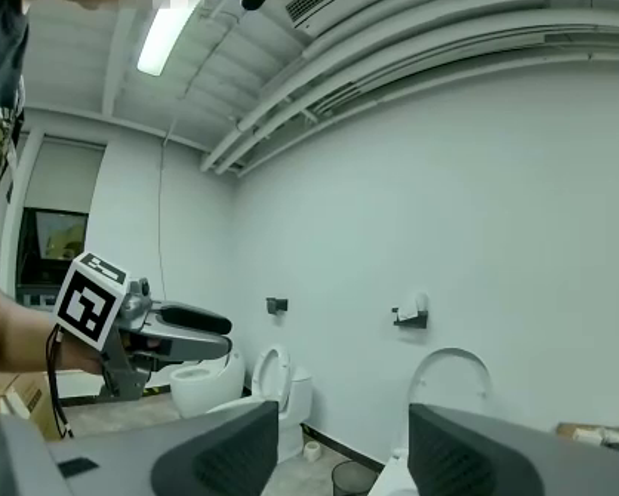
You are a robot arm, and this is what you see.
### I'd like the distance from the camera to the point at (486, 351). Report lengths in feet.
2.6

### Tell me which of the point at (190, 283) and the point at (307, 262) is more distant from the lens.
point at (190, 283)

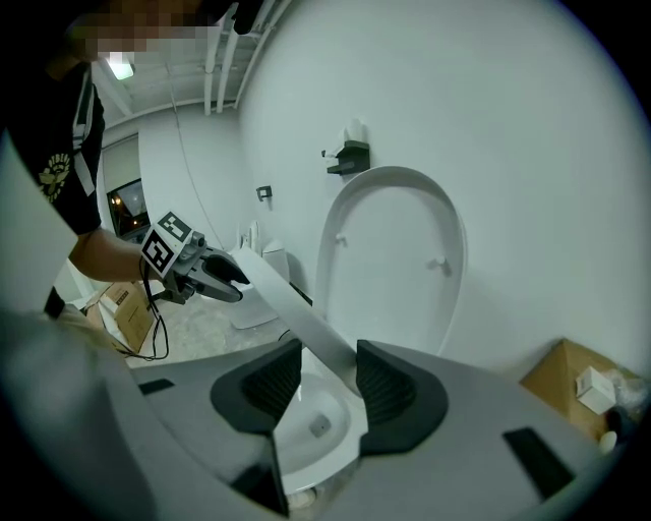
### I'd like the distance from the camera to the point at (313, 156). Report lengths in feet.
2.4

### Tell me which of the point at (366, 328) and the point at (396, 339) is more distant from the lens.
point at (366, 328)

